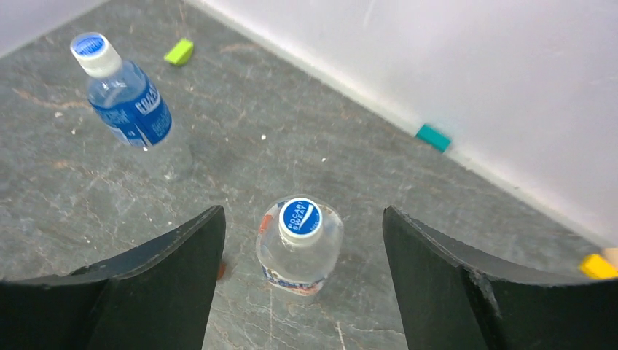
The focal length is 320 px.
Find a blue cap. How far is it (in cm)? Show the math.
Pixel: (301, 213)
Edges: (279, 218), (321, 218)
Size in the image = 321 - 279 = 42 px
Physical size ≈ 2.8 cm
Distance from the camera = focal length × physical size / size in the image = 320 × 2.8 / 42 = 21.3 cm
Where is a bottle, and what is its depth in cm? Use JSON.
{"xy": [130, 106], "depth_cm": 30.0}
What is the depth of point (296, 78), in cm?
53.7
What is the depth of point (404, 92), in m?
0.483
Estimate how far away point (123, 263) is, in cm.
8.0
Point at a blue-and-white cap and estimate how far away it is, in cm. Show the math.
Pixel: (99, 60)
Edges: (81, 65), (109, 44)
Size in the image = √((109 - 81)² + (65 - 44)²) = 35 px
Physical size ≈ 3.0 cm
Distance from the camera = focal length × physical size / size in the image = 320 × 3.0 / 35 = 27.4 cm
